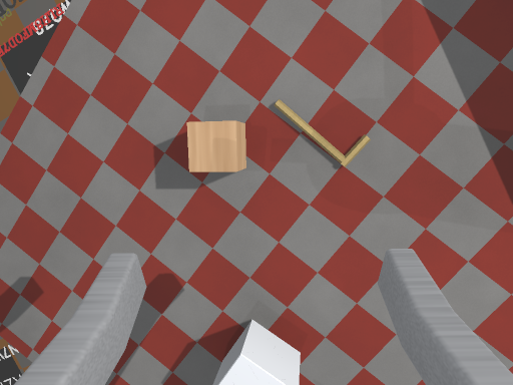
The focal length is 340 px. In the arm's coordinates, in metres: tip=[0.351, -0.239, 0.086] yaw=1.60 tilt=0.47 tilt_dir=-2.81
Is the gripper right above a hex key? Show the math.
Hex key: at (320, 138)
Where the gripper would land: (285, 208)
Error right in the image ≈ 0.022 m
Error up in the image ≈ 0.044 m
Image right, in the arm's axes = (cos(yaw), sin(yaw)) = (cos(1.60), sin(1.60)) = (-0.029, 1.000)
Image up, in the arm's axes = (-sin(yaw), cos(yaw)) = (-1.000, -0.029)
Move = error right · image right + error up · image up = 0.022 · (-0.029, 1.000) + 0.044 · (-1.000, -0.029) = (-0.045, 0.021) m
Target = tip + move = (0.351, -0.239) + (-0.045, 0.021) = (0.306, -0.218) m
Length of the move = √((-0.045)² + 0.021²) = 0.050 m
Lined up (within 0.02 m)? 0.050 ≥ 0.02, so no
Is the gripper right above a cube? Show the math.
Cube: at (260, 360)
Where the gripper would land: (285, 208)
Error right in the image ≈ -0.013 m
Error up in the image ≈ -0.086 m
Image right, in the arm's axes = (cos(yaw), sin(yaw)) = (cos(1.60), sin(1.60)) = (-0.029, 1.000)
Image up, in the arm's axes = (-sin(yaw), cos(yaw)) = (-1.000, -0.029)
Move = error right · image right + error up · image up = -0.013 · (-0.029, 1.000) + (-0.086) · (-1.000, -0.029) = (0.086, -0.011) m
Target = tip + move = (0.351, -0.239) + (0.086, -0.011) = (0.437, -0.250) m
Length of the move = √(0.086² + (-0.011)²) = 0.087 m
Lined up (within 0.02 m)? 0.087 ≥ 0.02, so no
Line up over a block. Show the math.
Block: at (216, 145)
Where the gripper would land: (285, 208)
Error right in the image ≈ -0.036 m
Error up in the image ≈ 0.041 m
Image right, in the arm's axes = (cos(yaw), sin(yaw)) = (cos(1.60), sin(1.60)) = (-0.029, 1.000)
Image up, in the arm's axes = (-sin(yaw), cos(yaw)) = (-1.000, -0.029)
Move = error right · image right + error up · image up = -0.036 · (-0.029, 1.000) + 0.041 · (-1.000, -0.029) = (-0.040, -0.037) m
Target = tip + move = (0.351, -0.239) + (-0.040, -0.037) = (0.311, -0.276) m
Length of the move = √((-0.040)² + (-0.037)²) = 0.054 m
Lined up already (within 0.02 m)? 0.054 ≥ 0.02, so no
